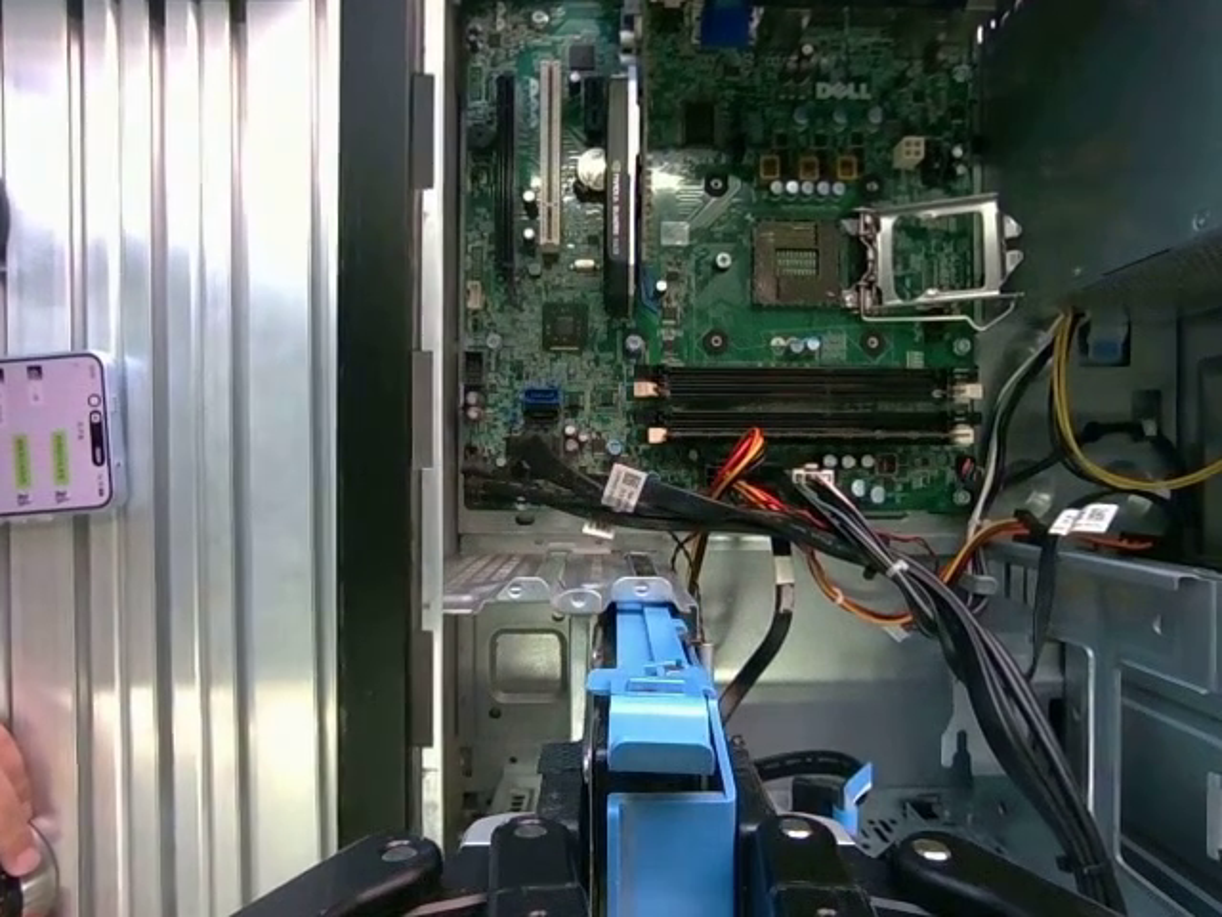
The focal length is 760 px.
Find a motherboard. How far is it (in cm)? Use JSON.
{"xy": [764, 249], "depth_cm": 35.8}
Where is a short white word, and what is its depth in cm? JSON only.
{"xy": [841, 90], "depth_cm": 35.9}
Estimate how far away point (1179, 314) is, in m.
0.358
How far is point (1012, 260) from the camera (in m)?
0.333
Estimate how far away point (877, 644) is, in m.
0.377
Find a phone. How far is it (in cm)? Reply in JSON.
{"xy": [56, 432], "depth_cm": 36.0}
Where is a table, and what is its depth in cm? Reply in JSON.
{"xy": [209, 572], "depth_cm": 37.1}
